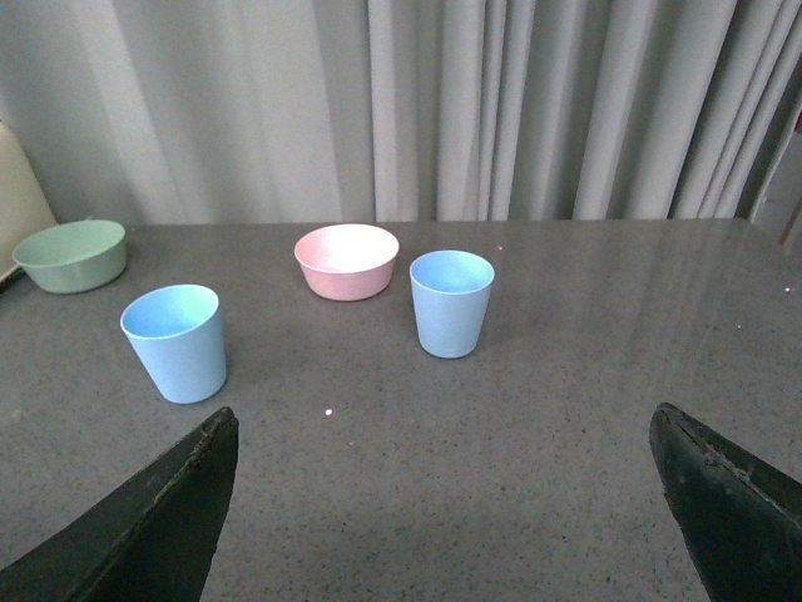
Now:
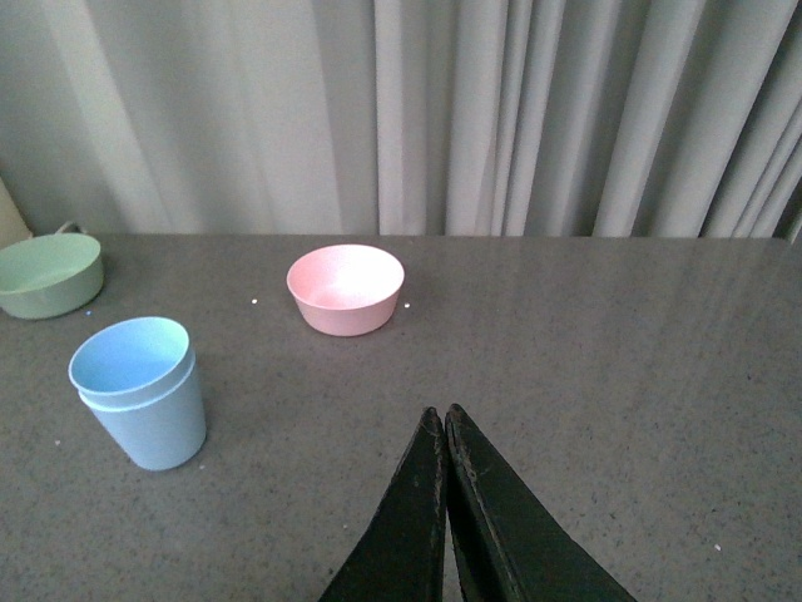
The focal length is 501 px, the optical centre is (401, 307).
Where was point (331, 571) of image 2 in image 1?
[340, 476]
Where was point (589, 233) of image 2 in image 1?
[568, 217]
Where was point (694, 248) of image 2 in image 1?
[663, 228]
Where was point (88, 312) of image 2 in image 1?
[113, 288]
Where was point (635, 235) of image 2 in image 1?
[610, 217]
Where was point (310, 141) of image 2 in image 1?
[312, 135]
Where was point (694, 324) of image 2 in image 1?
[661, 287]
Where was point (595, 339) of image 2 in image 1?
[572, 300]
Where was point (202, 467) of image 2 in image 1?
[223, 402]
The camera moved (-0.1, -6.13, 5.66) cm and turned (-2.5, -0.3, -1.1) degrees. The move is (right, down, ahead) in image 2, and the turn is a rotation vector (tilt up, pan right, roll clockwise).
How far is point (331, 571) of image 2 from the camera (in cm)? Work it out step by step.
Match in image 1: (340, 476)
Lens distortion: small
Corrected for the turn = (340, 476) rotated by (2.5, 0.3, 1.1) degrees = (340, 451)
Shift in y = 451 - 571 = -120 px
Pixels from centre = 451 - 307 = 144 px
Depth = (focal length · move down - pixels from centre · move ahead) / shift = (501 · (-6.13) - 144 · 5.66) / (-120) = (-3071.13 - 815.04) / (-120) = -3886.17 / (-120) = 32.4 cm
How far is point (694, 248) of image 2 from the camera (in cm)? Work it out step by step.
Match in image 1: (663, 228)
Lens distortion: small
Corrected for the turn = (663, 228) rotated by (2.5, 0.3, 1.1) degrees = (670, 210)
Shift in y = 210 - 248 = -38 px
Pixels from centre = 210 - 307 = -97 px
Depth = (focal length · move down - pixels from centre · move ahead) / shift = (501 · (-6.13) - (-97) · 5.66) / (-38) = (-3071.13 - (-549.02)) / (-38) = -2522.11 / (-38) = 66.4 cm
